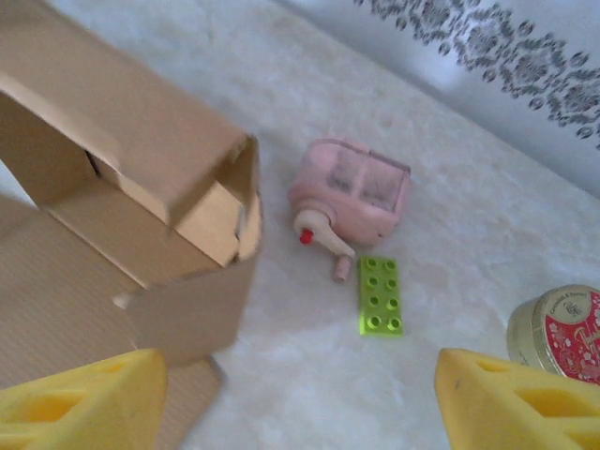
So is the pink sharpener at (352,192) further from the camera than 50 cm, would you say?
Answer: Nope
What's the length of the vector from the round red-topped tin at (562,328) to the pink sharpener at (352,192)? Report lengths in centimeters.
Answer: Roughly 19.0 cm
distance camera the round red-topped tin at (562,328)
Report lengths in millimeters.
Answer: Roughly 276 mm
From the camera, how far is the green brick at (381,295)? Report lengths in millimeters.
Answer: Roughly 290 mm
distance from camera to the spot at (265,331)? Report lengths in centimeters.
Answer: Roughly 27.0 cm
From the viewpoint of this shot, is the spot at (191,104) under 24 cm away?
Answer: Yep
